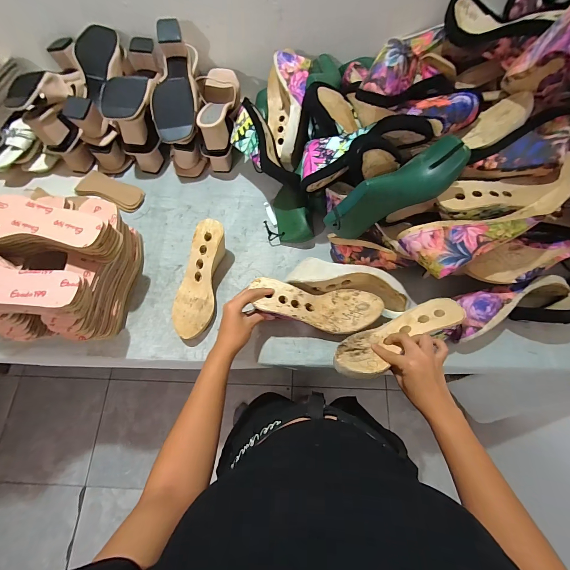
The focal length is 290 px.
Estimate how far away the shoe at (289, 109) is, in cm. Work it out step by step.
Edge pixels: (305, 56), (286, 169)
Actual size parallel to the image plane ≈ 24.2 cm
Size in pixels = sqrt((305 - 286)^2 + (169 - 56)^2) = 115 px
Depth = focal length * actual size / size in pixels = 290 * 24.2 / 115 = 61.0 cm
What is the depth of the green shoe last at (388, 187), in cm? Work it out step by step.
Edge pixels: (329, 228), (470, 150)
Actual size parallel to the image plane ≈ 26.3 cm
Size in pixels = sqrt((470 - 329)^2 + (228 - 150)^2) = 161 px
Depth = focal length * actual size / size in pixels = 290 * 26.3 / 161 = 47.4 cm
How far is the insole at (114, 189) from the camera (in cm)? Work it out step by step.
Edge pixels: (79, 180), (143, 202)
Actual size parallel to the image plane ≈ 15.8 cm
Size in pixels = sqrt((143 - 79)^2 + (202 - 180)^2) = 68 px
Depth = focal length * actual size / size in pixels = 290 * 15.8 / 68 = 67.4 cm
